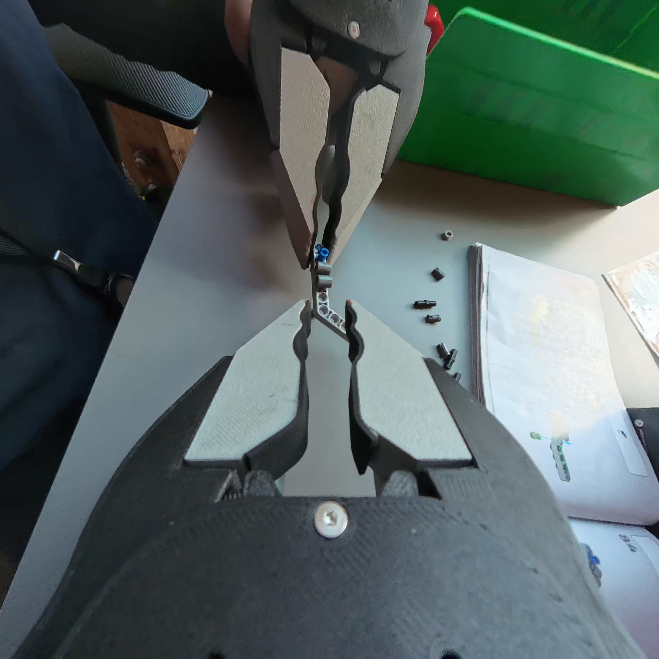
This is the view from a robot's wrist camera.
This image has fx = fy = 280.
What's the camera's distance to the surface at (353,14)? Answer: 12.7 cm
What's the distance from my viewpoint to the surface at (143,76)? Answer: 31.0 cm
How much deeper does the surface at (569,158) sit in the image than the surface at (531,449)? Answer: 5.8 cm
At what distance from the camera does the surface at (50,262) appear? Answer: 17.1 cm
Work out how far the surface at (111,446) is from the camera's viewpoint. Answer: 14.7 cm
How far into the scene is the surface at (652,598), counting from the camera? Answer: 16.0 cm
